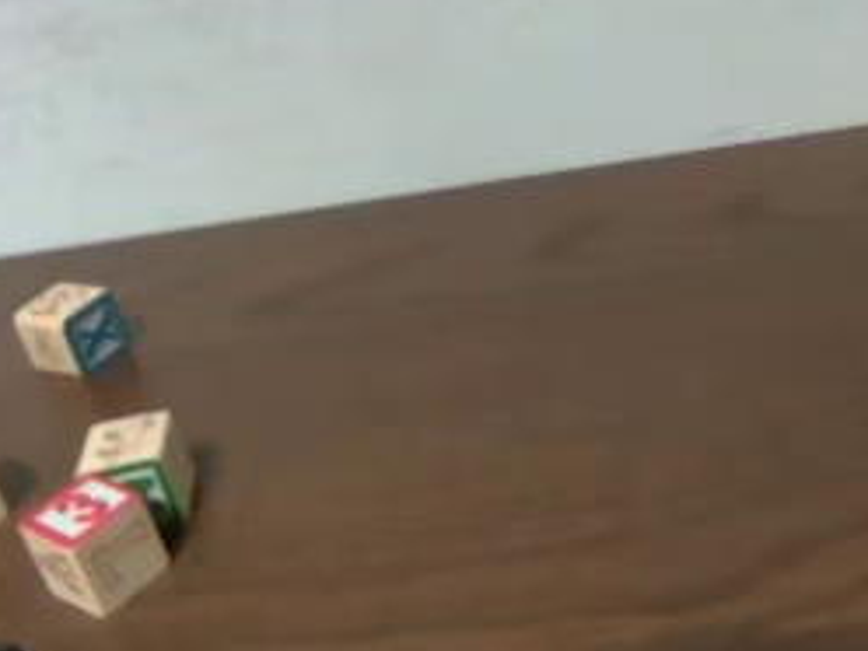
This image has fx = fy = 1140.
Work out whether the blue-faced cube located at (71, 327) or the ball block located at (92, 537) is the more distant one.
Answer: the blue-faced cube
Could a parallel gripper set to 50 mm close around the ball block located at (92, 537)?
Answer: yes
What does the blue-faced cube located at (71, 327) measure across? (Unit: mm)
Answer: 43 mm
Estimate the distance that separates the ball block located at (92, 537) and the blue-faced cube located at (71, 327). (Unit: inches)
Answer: 6.2 in
